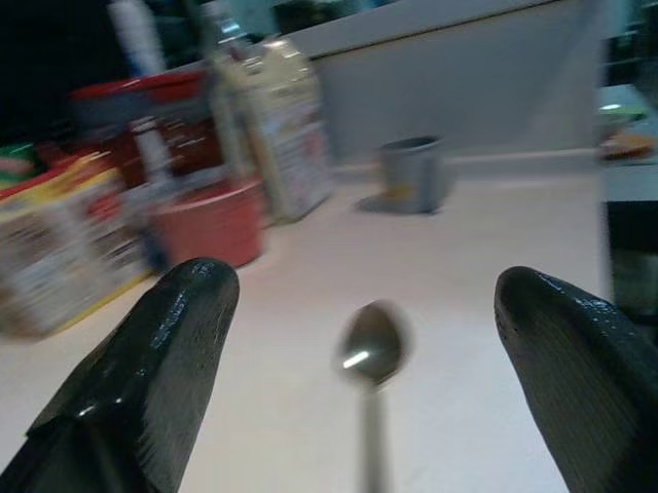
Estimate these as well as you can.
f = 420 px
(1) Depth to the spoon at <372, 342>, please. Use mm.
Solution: 271
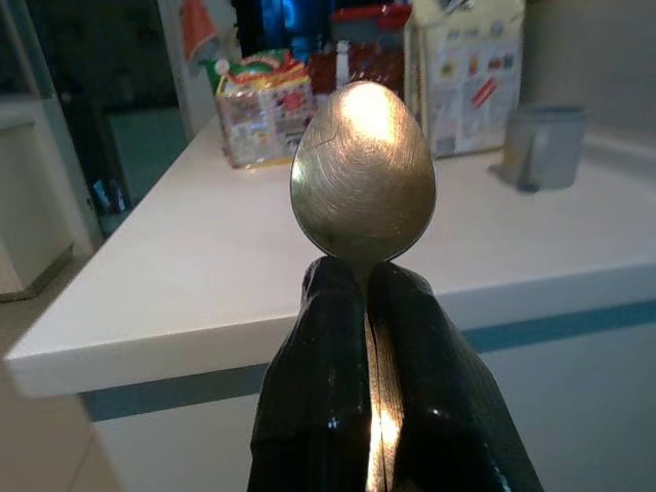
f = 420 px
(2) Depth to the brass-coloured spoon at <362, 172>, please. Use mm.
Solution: 112
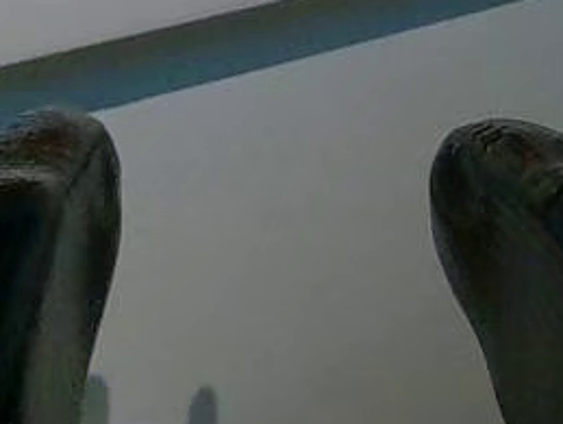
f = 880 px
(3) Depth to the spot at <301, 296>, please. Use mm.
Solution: 390
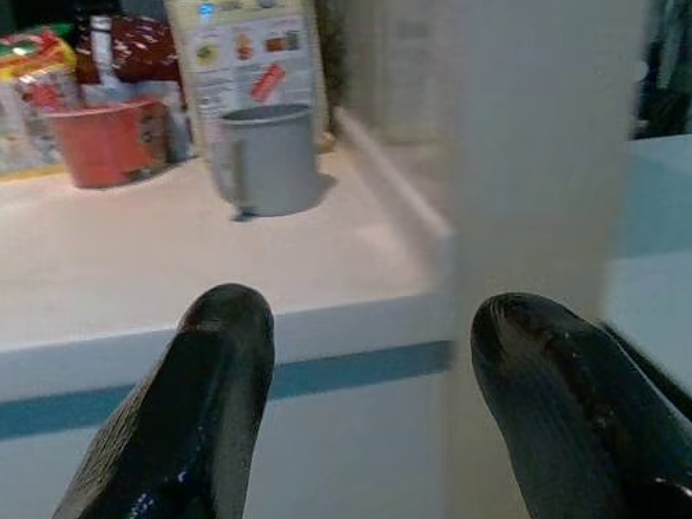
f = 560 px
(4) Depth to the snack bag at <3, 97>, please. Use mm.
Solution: 630
